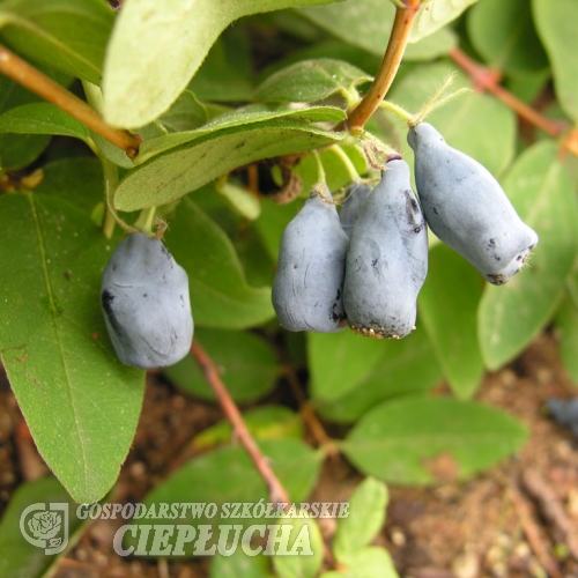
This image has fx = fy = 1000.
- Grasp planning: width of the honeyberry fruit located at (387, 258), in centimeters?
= 1.0
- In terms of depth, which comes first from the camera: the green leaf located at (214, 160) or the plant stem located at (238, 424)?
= green leaf
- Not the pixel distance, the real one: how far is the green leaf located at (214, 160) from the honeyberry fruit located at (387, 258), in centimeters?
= 2.7
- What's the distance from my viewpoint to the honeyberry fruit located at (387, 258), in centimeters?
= 12.1
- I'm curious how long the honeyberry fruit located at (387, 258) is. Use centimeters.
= 2.2
